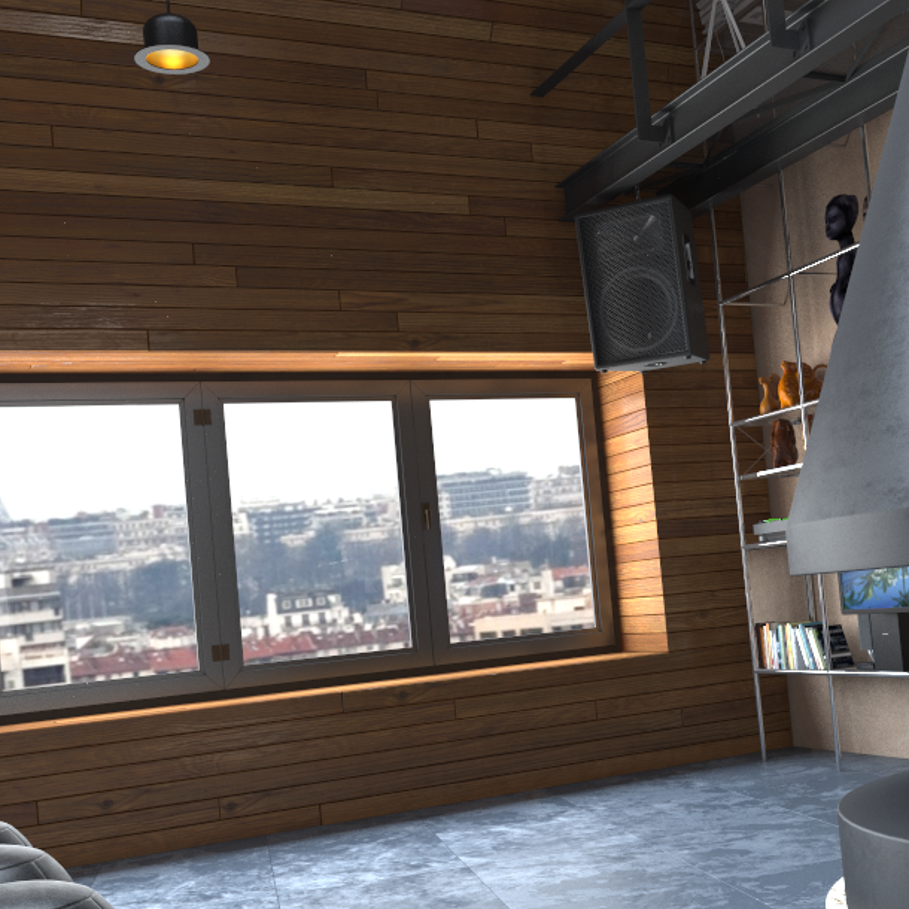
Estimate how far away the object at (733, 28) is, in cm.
619.4
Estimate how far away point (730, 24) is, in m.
6.175
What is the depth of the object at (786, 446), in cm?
604.8
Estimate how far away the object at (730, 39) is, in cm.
617.9
